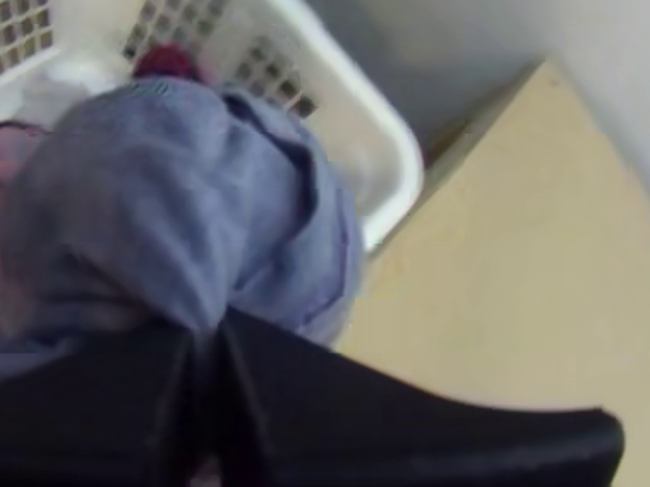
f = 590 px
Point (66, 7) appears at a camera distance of 0.535 m.
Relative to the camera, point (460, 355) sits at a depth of 0.449 m.
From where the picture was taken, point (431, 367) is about 0.436 m away.
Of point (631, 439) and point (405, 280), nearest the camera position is point (405, 280).
